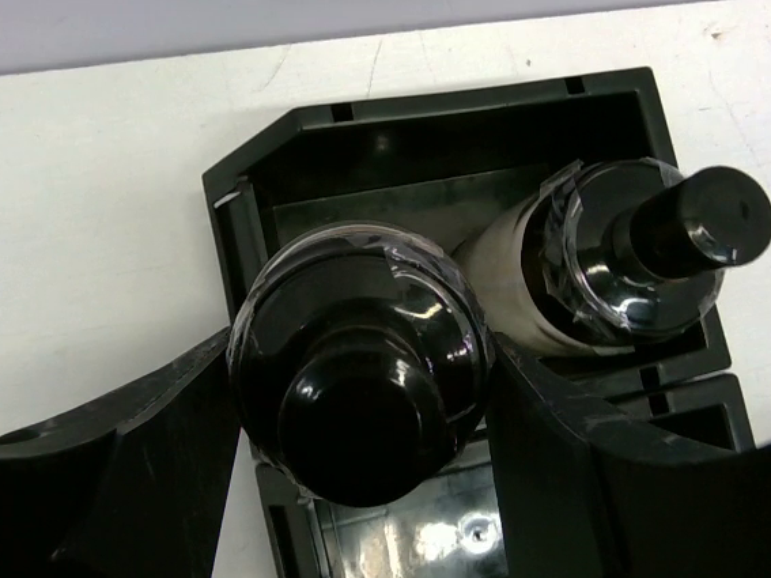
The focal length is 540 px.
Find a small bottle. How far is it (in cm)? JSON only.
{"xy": [362, 355], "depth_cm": 8.9}
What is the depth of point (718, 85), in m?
0.306
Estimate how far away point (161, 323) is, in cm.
24.1
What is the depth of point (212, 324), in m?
0.245
